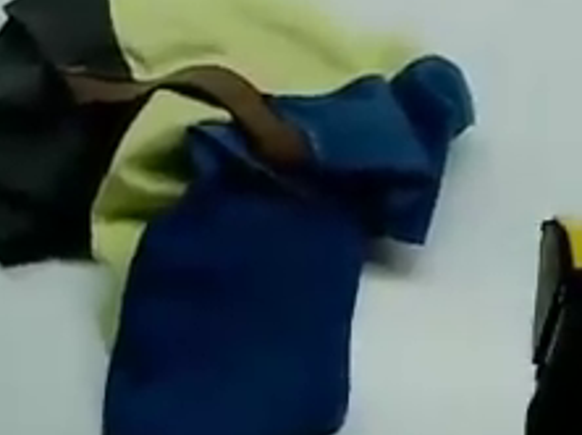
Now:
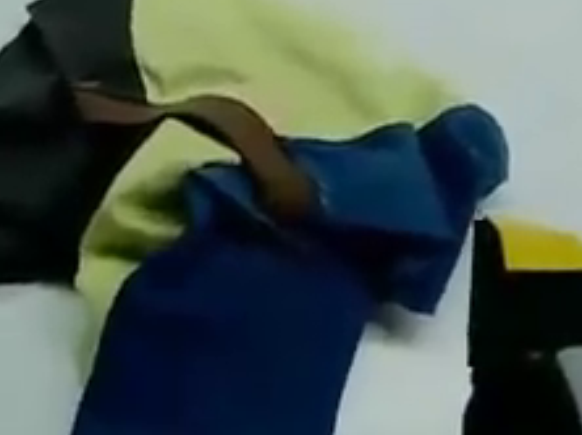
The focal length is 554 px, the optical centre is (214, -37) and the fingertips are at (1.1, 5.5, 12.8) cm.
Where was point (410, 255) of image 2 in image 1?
[397, 189]
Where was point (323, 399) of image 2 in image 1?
[335, 334]
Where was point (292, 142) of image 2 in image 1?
[277, 99]
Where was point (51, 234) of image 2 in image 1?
[60, 212]
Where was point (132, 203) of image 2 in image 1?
[137, 166]
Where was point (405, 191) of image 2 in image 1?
[386, 134]
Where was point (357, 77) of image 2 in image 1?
[330, 41]
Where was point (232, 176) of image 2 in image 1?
[227, 133]
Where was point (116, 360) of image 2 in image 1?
[140, 318]
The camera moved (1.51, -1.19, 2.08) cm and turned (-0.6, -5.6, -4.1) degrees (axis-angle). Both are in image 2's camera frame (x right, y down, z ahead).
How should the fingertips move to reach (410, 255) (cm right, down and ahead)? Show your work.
Same point in image 1: (397, 189)
Lens distortion: too large to triangulate
Depth ≈ 17.7 cm
Right of the camera ≈ 7.3 cm
Down from the camera ≈ 10.9 cm
Offset = (right, down, depth) - fingertips = (7.3, 10.9, 17.7) - (1.1, 5.5, 12.8) = (6.2, 5.4, 4.9) cm
Between the fingers? no
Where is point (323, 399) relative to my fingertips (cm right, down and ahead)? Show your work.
Same point in image 1: (335, 334)
Lens distortion: too large to triangulate
Depth ≈ 14.6 cm
Right of the camera ≈ 3.8 cm
Down from the camera ≈ 15.2 cm
Offset = (right, down, depth) - fingertips = (3.8, 15.2, 14.6) - (1.1, 5.5, 12.8) = (2.7, 9.7, 1.8) cm
Between the fingers? no
